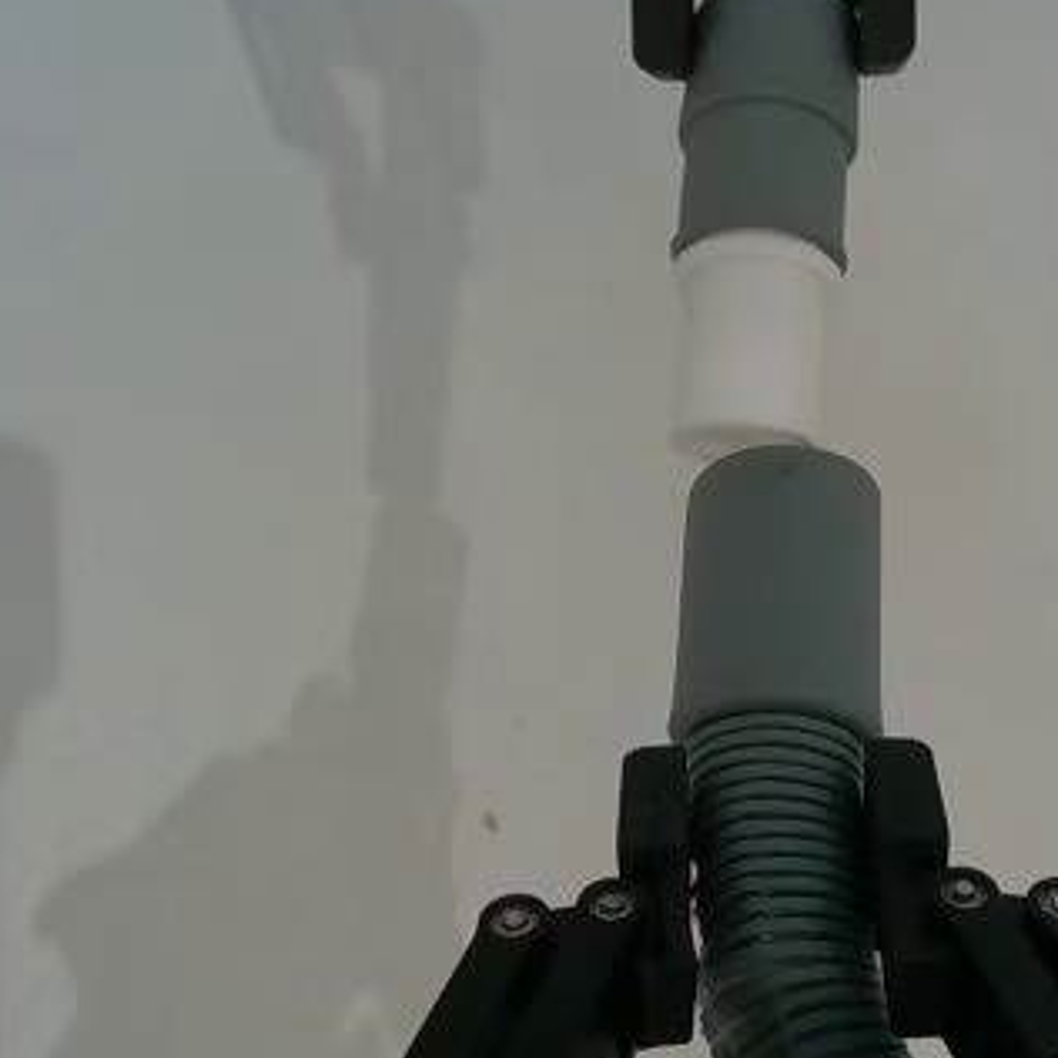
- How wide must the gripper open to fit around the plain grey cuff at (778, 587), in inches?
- around 1.0 inches
